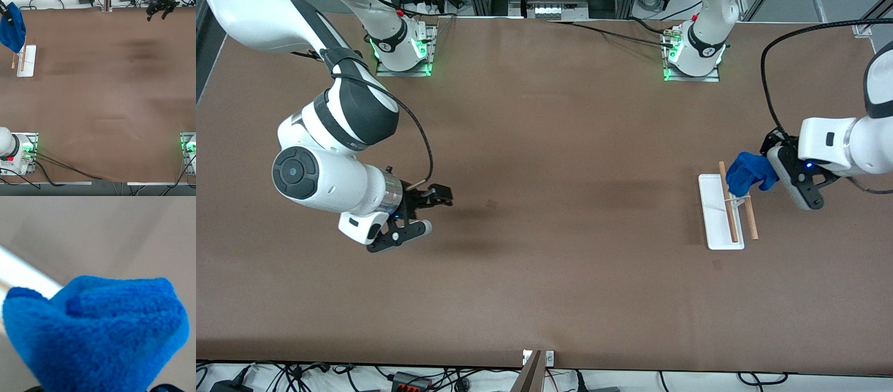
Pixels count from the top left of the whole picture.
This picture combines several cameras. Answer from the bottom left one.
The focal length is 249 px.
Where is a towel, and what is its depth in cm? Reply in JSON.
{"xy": [97, 346], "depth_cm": 7.5}
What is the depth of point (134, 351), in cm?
8.0
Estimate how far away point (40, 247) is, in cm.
46.9
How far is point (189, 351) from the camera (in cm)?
62.5
